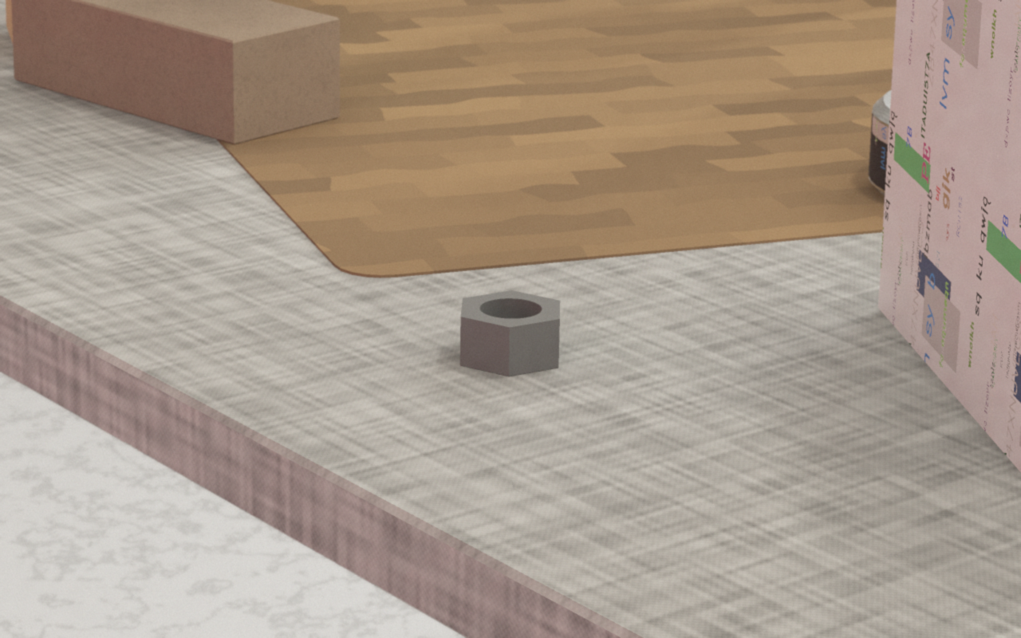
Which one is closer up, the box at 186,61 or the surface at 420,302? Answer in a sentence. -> I'd say the surface at 420,302.
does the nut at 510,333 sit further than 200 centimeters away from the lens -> No
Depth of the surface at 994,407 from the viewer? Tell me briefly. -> Close to 93 centimeters.
